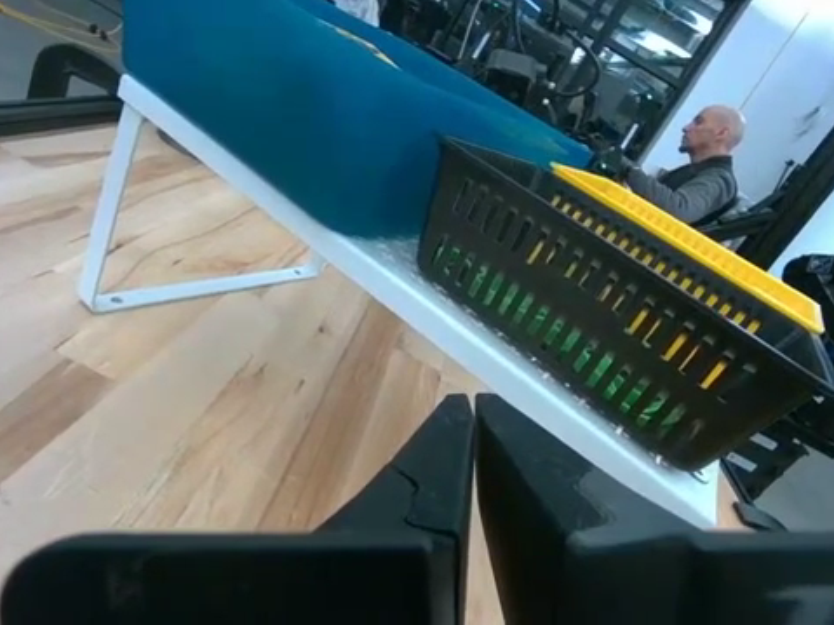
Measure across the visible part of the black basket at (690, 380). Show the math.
Actual size ≈ 13.6 cm
Edge pixels: (432, 203), (773, 418)
Size in the image = √((773 - 432)² + (418 - 203)²) = 403 px
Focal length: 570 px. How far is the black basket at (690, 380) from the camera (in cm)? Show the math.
Depth = focal length × actual size / size in the image = 570 × 13.6 / 403 = 19.2 cm
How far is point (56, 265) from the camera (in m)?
0.35
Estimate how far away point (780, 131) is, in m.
4.36
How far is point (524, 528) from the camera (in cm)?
7.2
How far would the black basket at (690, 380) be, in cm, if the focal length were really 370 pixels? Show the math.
Depth = focal length × actual size / size in the image = 370 × 13.6 / 403 = 12.5 cm
